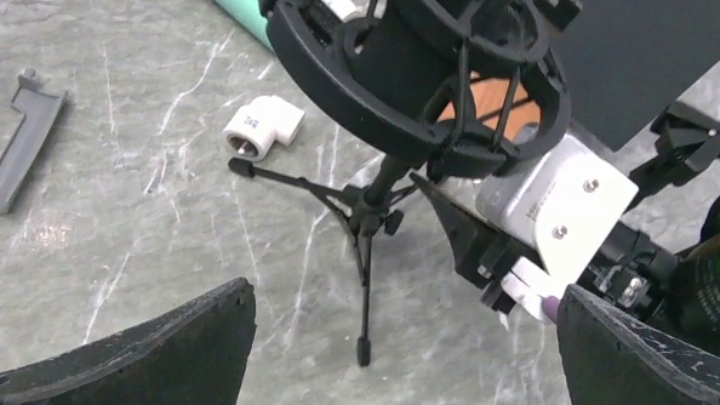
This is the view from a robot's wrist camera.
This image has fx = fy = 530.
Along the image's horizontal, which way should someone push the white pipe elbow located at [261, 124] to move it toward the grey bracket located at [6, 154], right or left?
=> left
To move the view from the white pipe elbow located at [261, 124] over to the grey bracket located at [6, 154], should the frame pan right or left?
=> left
